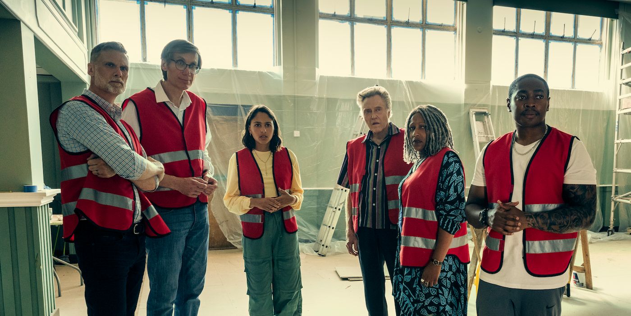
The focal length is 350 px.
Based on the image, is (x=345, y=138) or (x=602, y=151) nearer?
(x=345, y=138)

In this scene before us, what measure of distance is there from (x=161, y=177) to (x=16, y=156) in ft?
4.53

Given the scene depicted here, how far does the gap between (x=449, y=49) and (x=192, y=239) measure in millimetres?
5363

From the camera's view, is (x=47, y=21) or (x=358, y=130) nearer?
(x=47, y=21)

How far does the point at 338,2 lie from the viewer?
521 cm

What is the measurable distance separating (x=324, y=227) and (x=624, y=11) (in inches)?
247

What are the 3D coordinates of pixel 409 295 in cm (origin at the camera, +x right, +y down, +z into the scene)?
(38, 55, 140)

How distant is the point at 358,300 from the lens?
2.92 metres

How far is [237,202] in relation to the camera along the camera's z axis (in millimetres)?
1854

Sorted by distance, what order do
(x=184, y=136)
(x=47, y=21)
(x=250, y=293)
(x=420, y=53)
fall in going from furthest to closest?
(x=420, y=53), (x=47, y=21), (x=250, y=293), (x=184, y=136)

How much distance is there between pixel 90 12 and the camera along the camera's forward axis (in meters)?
4.07

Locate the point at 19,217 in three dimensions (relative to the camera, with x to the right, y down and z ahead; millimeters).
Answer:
(-1749, 350, 2059)

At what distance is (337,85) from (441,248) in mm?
3895

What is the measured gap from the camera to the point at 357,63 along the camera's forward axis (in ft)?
17.4

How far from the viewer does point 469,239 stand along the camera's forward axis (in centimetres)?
527

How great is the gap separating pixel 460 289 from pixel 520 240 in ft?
1.05

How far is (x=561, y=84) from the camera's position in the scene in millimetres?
6113

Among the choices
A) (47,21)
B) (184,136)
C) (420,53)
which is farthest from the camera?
(420,53)

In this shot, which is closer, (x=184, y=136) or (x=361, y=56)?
(x=184, y=136)

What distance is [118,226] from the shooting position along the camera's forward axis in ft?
3.86

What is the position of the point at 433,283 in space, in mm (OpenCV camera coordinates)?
(452, 480, 1336)

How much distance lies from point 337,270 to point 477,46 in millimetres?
4080

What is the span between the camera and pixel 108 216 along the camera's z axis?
1.17m
